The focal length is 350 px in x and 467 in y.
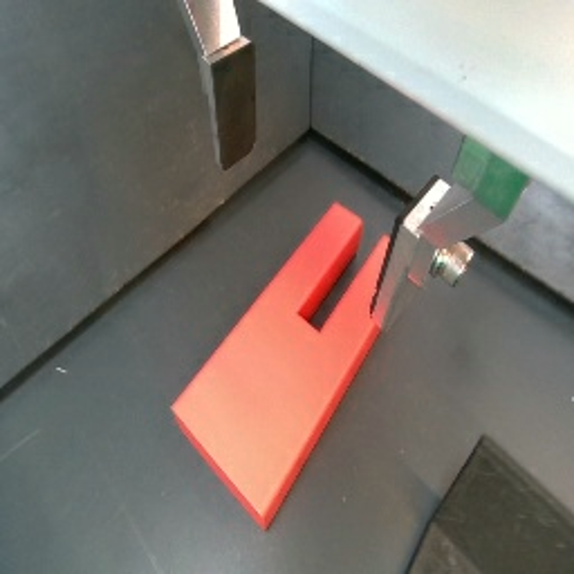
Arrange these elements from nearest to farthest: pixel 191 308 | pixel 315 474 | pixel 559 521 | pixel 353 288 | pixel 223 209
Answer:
pixel 559 521 → pixel 315 474 → pixel 353 288 → pixel 191 308 → pixel 223 209

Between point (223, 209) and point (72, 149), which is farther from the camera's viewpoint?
point (223, 209)

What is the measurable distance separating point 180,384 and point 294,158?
0.593 feet

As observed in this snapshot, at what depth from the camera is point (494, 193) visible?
0.298 ft

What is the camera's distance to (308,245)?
23.1cm

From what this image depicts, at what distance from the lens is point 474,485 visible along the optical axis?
158 millimetres

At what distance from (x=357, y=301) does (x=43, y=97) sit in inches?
8.29

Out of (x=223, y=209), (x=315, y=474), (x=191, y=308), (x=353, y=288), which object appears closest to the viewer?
(x=315, y=474)

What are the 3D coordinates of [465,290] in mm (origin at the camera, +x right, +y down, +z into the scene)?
(129, 1, 243)

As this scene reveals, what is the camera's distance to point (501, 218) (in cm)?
9.3

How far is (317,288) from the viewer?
0.217 m

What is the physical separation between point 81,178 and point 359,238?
0.613ft

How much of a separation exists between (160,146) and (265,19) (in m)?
0.127

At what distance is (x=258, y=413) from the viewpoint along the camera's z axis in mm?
177

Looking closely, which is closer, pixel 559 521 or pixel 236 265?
pixel 559 521

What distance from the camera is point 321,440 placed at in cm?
19.5

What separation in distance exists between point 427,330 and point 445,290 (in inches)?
1.24

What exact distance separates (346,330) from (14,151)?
0.208 metres

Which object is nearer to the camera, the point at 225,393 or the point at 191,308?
the point at 225,393

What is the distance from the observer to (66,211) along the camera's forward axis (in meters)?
0.217

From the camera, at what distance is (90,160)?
22.4cm

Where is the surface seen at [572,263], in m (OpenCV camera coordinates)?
(0.188, -0.012, 0.224)

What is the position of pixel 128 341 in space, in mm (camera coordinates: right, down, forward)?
(-97, 25, 225)
